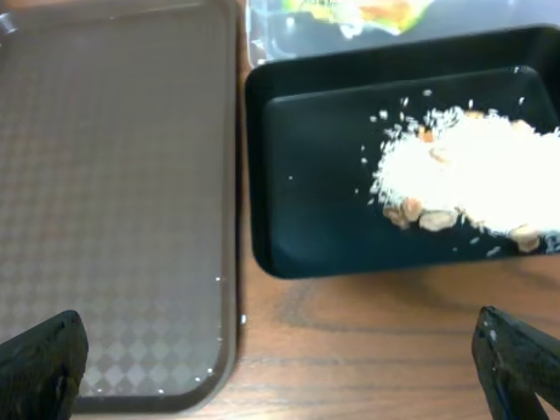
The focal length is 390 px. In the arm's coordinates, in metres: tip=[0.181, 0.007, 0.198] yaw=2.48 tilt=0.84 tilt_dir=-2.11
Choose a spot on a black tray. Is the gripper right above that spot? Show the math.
Black tray: pixel (325, 233)
Where the gripper would land: (309, 359)
Error right in the image ≈ 0.015 m
Error up in the image ≈ 0.094 m
Image right, in the arm's axes = (cos(yaw), sin(yaw)) = (cos(2.48), sin(2.48)) = (-0.789, 0.614)
Image up, in the arm's axes = (-sin(yaw), cos(yaw)) = (-0.614, -0.789)
Move = error right · image right + error up · image up = 0.015 · (-0.789, 0.614) + 0.094 · (-0.614, -0.789) = (-0.070, -0.065) m
Goal = tip + move = (0.181, 0.007) + (-0.070, -0.065) = (0.111, -0.058) m
Distance to move = √((-0.070)² + (-0.065)²) = 0.096 m
Lined up (within 0.02 m)? 0.096 ≥ 0.02, so no
